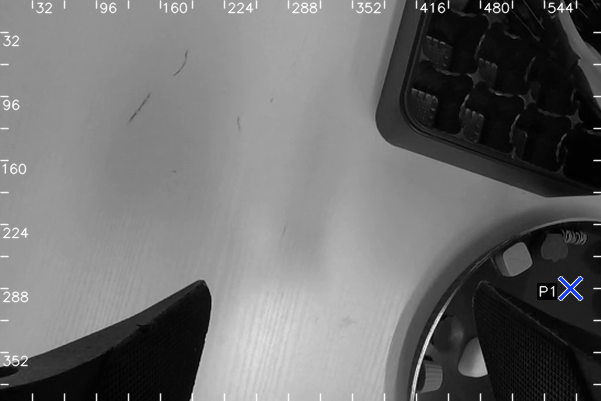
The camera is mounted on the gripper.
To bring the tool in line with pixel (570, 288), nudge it right.
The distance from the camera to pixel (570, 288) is 37.9 centimetres.
